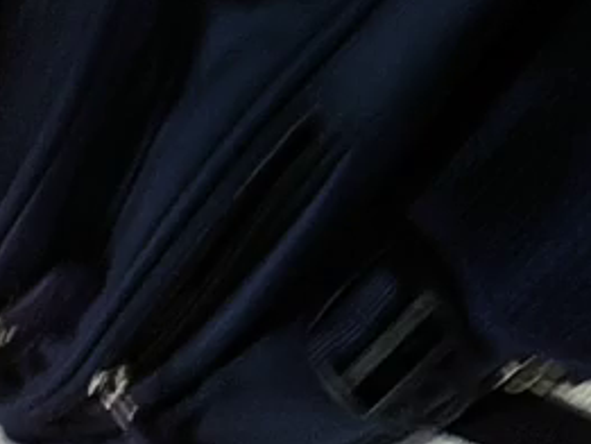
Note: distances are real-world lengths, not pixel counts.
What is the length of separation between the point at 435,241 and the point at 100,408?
10.2 centimetres

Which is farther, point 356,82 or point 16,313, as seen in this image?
point 16,313

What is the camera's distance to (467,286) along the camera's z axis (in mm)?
146

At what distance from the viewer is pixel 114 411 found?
19.0 cm

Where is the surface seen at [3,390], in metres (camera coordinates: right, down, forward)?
(-0.086, 0.050, 0.217)

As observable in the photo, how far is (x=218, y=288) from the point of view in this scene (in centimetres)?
16.8

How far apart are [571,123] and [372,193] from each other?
4.0 cm

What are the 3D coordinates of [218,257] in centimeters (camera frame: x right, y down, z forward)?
(-1.6, 0.7, 16.4)

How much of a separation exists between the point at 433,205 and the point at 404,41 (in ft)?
0.11

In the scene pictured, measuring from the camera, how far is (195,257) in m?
0.16

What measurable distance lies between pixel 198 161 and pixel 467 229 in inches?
2.15

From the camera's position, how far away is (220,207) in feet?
0.51

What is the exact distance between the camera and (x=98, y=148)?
168 millimetres

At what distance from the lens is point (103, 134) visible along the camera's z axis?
0.547ft

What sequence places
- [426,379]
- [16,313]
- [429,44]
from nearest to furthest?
[429,44]
[426,379]
[16,313]

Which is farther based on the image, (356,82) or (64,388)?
(64,388)

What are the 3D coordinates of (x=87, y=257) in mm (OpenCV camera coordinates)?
(-49, 9, 181)

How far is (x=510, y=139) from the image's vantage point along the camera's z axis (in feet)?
0.46

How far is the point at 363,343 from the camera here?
159 mm

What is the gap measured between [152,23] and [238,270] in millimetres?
54

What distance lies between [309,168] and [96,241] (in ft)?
0.20

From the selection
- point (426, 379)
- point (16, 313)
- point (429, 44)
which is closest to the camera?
point (429, 44)

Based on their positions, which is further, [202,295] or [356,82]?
[202,295]
